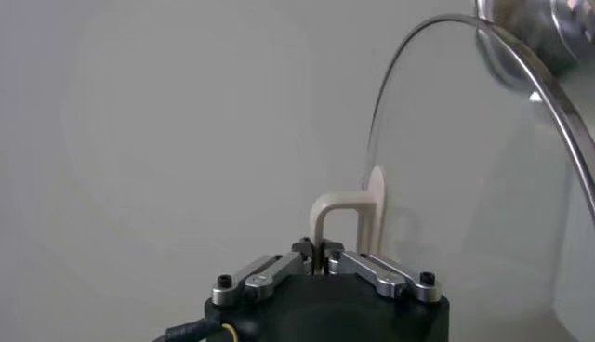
Between the spot at pixel <276, 51> and the spot at pixel <47, 289>, the object deeper in the scene is the spot at pixel <47, 289>.
Along the camera's viewing axis, the spot at pixel <117, 177> is 687mm out.
Taking depth into account, the spot at pixel <30, 27> and the spot at pixel <47, 289> are 619mm apart.
A string stretched from the spot at pixel <110, 44> to the spot at pixel <159, 152> would measure 248mm.
